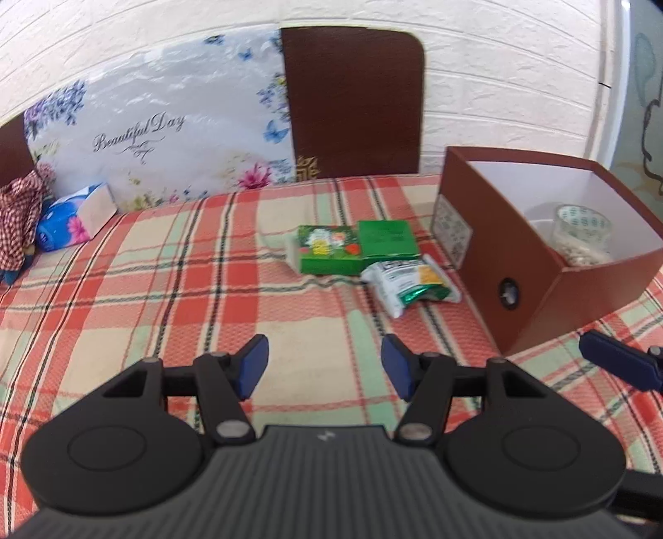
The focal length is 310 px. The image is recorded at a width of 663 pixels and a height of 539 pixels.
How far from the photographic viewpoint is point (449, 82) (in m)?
0.412

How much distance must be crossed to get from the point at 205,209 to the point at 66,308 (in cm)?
23.8

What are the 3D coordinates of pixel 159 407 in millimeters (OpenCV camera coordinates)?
(-40, 34, 62)

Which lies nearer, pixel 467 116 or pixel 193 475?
pixel 193 475

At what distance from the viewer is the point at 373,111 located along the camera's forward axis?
41.5 cm

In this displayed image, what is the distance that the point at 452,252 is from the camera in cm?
29.9

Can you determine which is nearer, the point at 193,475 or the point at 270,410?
the point at 193,475

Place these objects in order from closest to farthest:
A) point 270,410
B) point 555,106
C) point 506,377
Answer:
point 506,377 → point 270,410 → point 555,106

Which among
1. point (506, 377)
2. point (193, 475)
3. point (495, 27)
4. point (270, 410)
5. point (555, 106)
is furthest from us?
point (555, 106)

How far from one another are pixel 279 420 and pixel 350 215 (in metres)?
0.259

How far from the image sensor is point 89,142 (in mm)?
362

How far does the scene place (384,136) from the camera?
44.2 cm

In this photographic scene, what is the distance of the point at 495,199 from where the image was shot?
0.212m

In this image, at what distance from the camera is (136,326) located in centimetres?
25.7

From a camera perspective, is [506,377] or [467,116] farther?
[467,116]

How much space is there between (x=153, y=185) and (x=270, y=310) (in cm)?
32.9

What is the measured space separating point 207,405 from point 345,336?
0.622ft

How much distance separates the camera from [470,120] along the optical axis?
18.04 inches

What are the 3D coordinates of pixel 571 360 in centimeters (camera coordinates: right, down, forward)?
(22.5, 8.4, 20.3)

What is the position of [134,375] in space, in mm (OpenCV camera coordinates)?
(-57, 33, 77)

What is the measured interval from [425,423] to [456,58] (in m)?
0.532

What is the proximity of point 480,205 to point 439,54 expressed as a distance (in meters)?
0.324

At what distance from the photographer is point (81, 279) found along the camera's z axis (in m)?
0.311
